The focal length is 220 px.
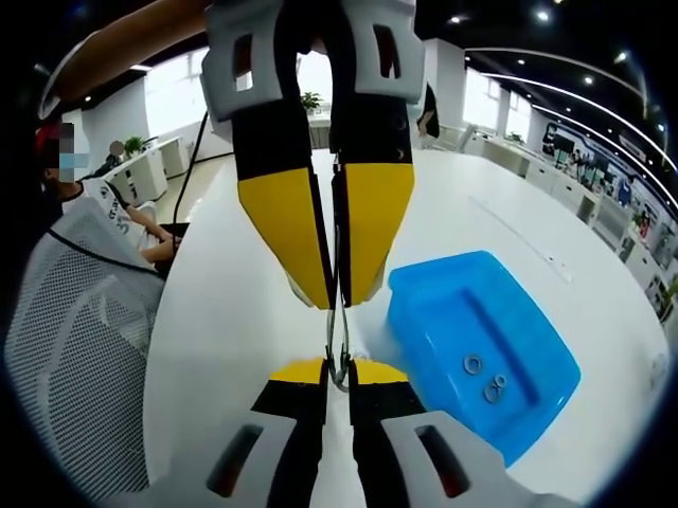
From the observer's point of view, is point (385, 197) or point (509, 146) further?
point (509, 146)

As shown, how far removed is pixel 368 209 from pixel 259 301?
183mm

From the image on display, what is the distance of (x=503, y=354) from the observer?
0.156 metres

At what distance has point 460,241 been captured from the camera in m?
0.298

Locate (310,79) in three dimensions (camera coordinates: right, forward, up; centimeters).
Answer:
(-48.8, 280.1, 295.0)

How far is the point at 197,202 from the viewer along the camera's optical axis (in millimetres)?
2117

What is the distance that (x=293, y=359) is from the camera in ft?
0.545

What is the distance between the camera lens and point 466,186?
48.9cm

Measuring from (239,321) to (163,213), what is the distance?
2759 mm

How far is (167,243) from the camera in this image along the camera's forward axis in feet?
1.967

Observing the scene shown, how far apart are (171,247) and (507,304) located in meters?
0.858

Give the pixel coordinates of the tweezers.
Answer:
[344, 332]

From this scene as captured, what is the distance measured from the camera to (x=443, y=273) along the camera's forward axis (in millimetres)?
188

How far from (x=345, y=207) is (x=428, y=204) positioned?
14.75 inches

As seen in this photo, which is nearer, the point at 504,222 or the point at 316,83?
the point at 504,222

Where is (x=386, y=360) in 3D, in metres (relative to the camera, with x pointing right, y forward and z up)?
(0.037, 0.166, -0.083)

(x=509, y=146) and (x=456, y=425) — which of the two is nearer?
(x=456, y=425)

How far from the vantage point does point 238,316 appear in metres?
0.195
